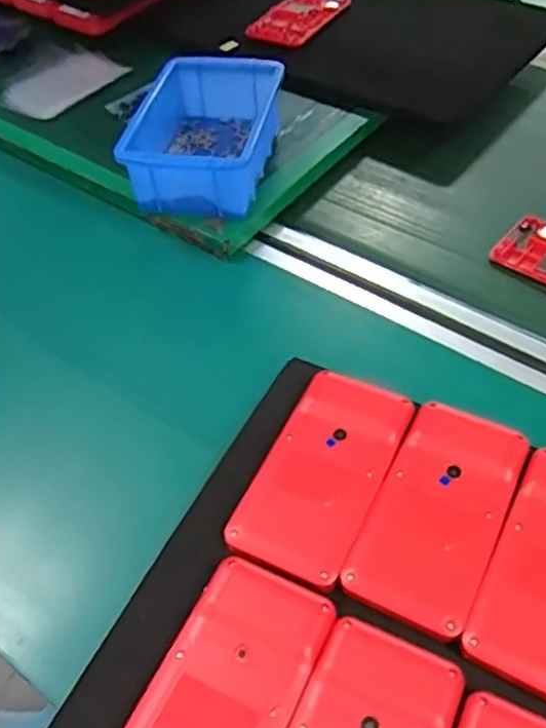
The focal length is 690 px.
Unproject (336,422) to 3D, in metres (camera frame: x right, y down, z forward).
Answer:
(0.036, 0.033, 0.387)

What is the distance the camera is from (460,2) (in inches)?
29.07

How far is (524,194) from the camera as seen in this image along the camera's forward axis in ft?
1.827

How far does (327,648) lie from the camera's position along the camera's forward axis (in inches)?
12.26

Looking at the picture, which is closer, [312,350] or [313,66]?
[312,350]

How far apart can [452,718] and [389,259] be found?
327mm

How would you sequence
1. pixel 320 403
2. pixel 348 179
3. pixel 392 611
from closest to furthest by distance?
pixel 392 611 < pixel 320 403 < pixel 348 179

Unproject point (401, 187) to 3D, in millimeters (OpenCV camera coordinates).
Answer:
(107, -146, 571)

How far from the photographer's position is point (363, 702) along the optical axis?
0.295 meters

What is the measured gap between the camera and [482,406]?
46.5 centimetres

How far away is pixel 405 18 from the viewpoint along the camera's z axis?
2.338 feet

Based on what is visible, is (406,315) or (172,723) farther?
(406,315)

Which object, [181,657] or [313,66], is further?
[313,66]

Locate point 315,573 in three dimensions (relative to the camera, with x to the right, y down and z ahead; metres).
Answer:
(0.021, 0.102, 0.335)

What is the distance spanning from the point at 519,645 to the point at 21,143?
21.12 inches

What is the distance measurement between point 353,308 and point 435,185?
143 millimetres

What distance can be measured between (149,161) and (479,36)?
0.396m

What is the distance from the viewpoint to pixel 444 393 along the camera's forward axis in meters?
0.478

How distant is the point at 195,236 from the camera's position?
518 mm

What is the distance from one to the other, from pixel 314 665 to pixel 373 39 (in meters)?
0.594

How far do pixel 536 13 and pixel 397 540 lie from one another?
2.006 feet

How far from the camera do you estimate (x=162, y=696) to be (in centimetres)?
30.5

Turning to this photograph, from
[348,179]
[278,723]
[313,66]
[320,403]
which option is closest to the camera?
[278,723]
